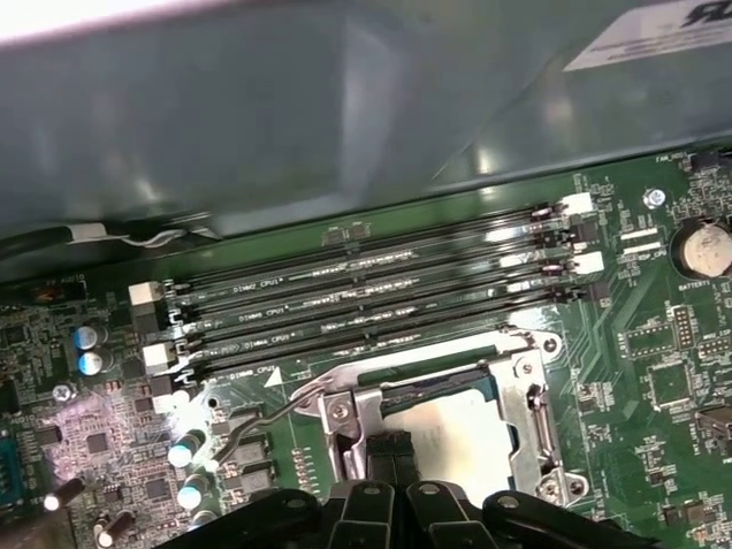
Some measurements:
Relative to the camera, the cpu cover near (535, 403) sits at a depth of 16.5 cm.
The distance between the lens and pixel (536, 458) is 16.5 cm.
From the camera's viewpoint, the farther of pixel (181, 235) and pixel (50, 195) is pixel (181, 235).
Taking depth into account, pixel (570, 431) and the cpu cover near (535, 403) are 2.2 cm apart.
